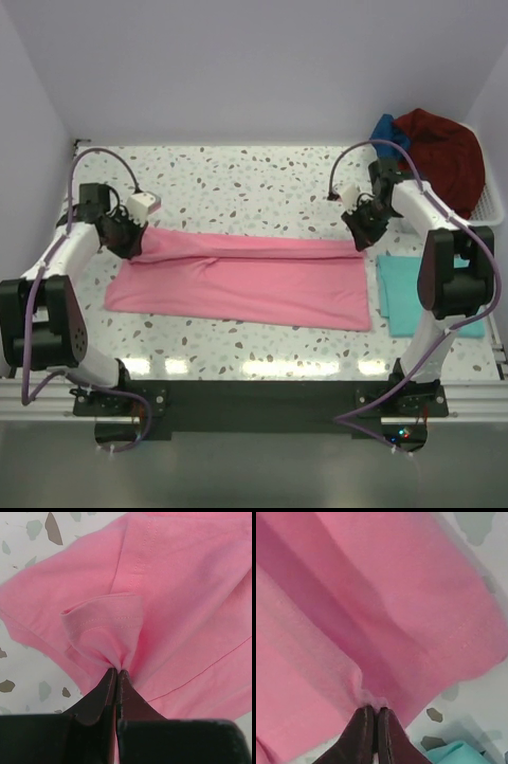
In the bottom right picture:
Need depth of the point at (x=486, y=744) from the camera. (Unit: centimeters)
It's 21.3 centimeters away.
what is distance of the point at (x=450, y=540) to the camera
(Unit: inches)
Roughly 6.6 inches from the viewpoint.
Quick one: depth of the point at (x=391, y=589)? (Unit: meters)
0.174 meters from the camera.
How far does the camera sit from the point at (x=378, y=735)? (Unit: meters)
Close to 0.115 meters.
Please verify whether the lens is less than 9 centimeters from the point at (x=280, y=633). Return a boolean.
false
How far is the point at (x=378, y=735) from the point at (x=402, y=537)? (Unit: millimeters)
Somewhere around 83 millimeters.
